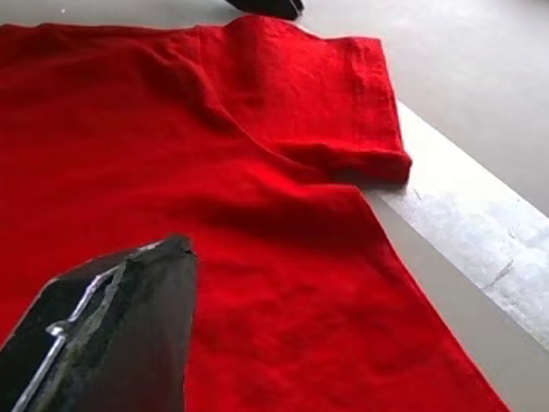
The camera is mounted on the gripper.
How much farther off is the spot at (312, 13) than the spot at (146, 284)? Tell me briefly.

The difference in camera distance, the spot at (312, 13) minus the spot at (146, 284), is 0.309 m.

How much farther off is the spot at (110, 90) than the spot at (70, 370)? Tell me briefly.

The difference in camera distance, the spot at (110, 90) minus the spot at (70, 370), is 0.258 m.

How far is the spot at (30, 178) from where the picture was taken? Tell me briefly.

Seen from the camera, the spot at (30, 178) lies at a depth of 0.289 m.

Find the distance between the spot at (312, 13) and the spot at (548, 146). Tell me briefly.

Straight-line distance, the spot at (312, 13) to the spot at (548, 146): 0.174 m.

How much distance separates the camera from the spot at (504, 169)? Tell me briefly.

The spot at (504, 169) lies at roughly 0.289 m from the camera.

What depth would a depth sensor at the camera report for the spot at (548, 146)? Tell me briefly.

In camera coordinates, the spot at (548, 146) has a depth of 0.300 m.

